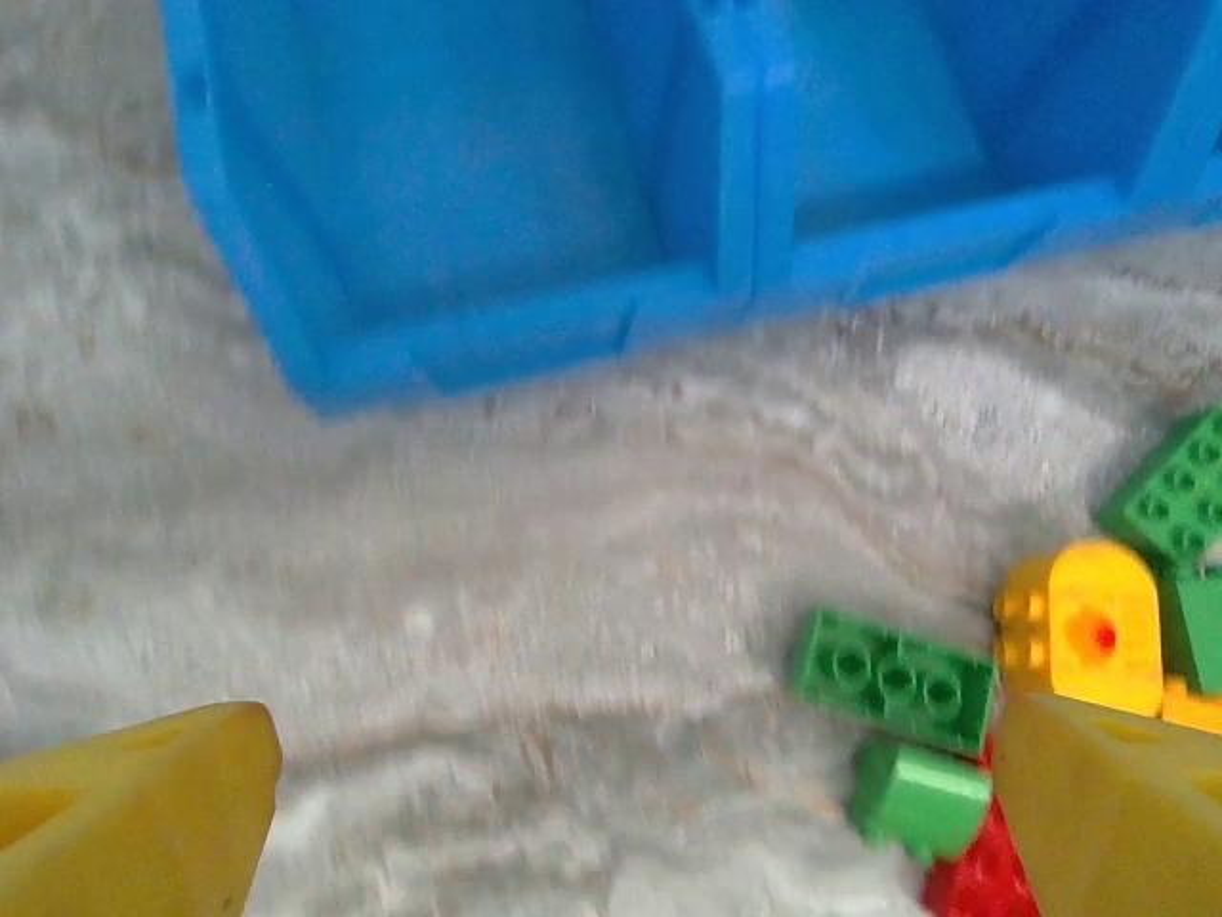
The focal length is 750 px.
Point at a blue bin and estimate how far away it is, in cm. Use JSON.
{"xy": [455, 195], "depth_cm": 31.0}
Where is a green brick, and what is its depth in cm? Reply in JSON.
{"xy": [919, 688], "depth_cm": 25.4}
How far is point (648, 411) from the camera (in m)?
0.29
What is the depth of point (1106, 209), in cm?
26.0
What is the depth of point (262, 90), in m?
0.24
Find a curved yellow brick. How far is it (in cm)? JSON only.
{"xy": [1075, 612], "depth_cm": 25.1}
